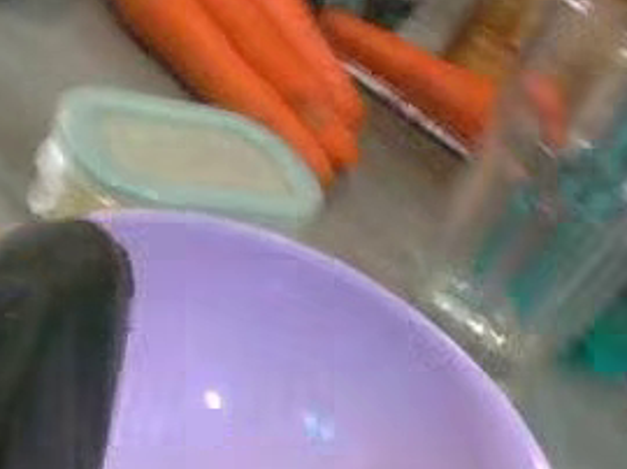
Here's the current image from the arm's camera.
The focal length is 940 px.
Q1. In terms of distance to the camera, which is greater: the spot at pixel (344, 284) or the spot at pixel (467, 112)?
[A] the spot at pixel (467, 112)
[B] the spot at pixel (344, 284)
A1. A

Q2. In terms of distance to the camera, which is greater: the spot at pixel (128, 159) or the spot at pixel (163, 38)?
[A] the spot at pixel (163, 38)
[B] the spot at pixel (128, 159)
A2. A

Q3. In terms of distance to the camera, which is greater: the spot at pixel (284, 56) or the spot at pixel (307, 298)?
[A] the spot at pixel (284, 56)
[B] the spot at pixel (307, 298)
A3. A

